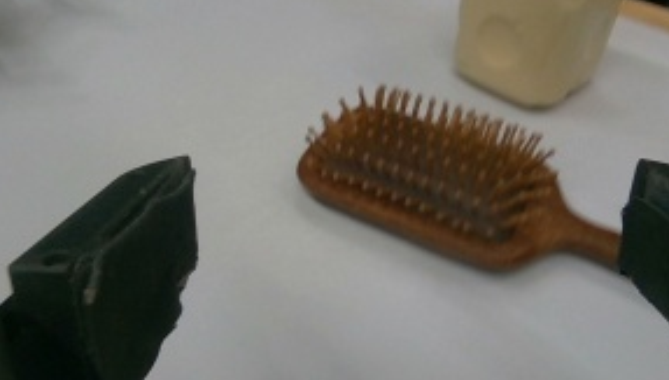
Operator: Need the farther of the spot at pixel column 327, row 201 and the spot at pixel column 19, row 66 from the camera.
Robot: The spot at pixel column 19, row 66
Operator: Need the farther of the spot at pixel column 371, row 248 and the spot at pixel column 269, row 61 from the camera.
Robot: The spot at pixel column 269, row 61
Operator: Need the farther of the spot at pixel column 413, row 138 and the spot at pixel column 66, row 287 from the camera.
Robot: The spot at pixel column 413, row 138
Operator: depth of the spot at pixel column 506, row 164
Give it in centimetres. No need to be exact.
Robot: 25 cm
Operator: If you stretched a string from the spot at pixel column 19, row 66 straight to the spot at pixel column 371, row 248, how long would it be? Give it in centimetres. No need to be exact.
Robot: 31 cm
Operator: Distance between the spot at pixel column 506, row 164 and the spot at pixel column 269, row 61 please
Give it in centimetres. No need to be exact.
Robot: 20 cm
Operator: Give the 3D distance separating the spot at pixel column 327, row 201 and the spot at pixel column 413, row 138. Give it in centimetres. No need to be exact.
Robot: 6 cm
